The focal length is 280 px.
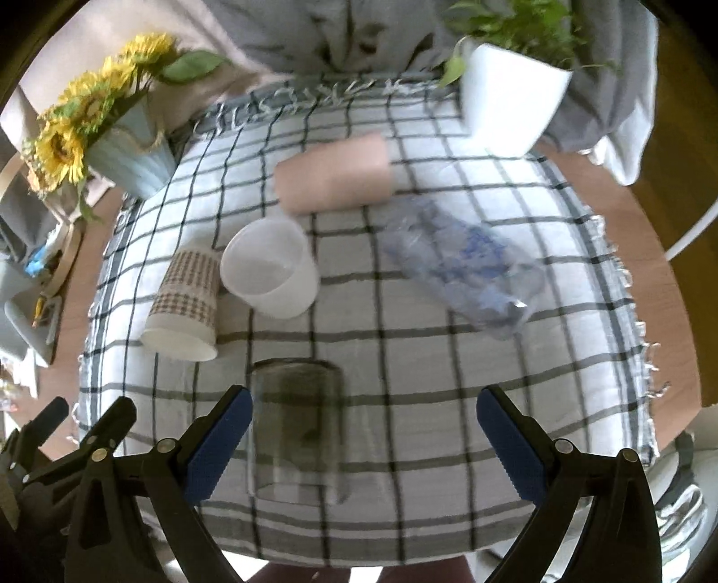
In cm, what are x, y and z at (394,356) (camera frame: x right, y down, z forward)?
(2.5, 3.8, 21.4)

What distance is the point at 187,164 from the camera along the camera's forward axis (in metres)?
0.348

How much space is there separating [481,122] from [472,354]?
11.47 inches

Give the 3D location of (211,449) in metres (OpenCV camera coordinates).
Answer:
(-0.049, 0.046, 0.071)

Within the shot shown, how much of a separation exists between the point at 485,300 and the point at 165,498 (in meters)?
0.186

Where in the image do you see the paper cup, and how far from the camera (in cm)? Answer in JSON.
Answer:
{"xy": [186, 301], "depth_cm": 18.6}

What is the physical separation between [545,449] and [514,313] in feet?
0.375

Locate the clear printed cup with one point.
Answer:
(462, 267)

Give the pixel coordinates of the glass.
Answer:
[296,426]

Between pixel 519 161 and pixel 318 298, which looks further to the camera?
pixel 519 161

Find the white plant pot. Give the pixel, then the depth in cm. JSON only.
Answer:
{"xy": [507, 103], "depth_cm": 21.9}

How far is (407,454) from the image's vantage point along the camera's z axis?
185 mm

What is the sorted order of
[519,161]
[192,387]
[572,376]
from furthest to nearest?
[519,161]
[192,387]
[572,376]

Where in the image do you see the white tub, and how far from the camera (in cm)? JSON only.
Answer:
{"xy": [269, 269], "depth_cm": 19.1}

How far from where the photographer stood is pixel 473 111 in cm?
27.1

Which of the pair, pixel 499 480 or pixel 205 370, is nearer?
pixel 499 480

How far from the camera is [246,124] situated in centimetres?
36.7

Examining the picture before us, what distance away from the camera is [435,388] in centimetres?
20.1

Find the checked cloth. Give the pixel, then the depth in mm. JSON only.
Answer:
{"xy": [404, 372], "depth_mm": 208}

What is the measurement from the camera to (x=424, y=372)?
207 millimetres

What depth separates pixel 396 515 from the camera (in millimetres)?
166

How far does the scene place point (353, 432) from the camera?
194 mm

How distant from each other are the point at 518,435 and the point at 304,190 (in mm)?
240
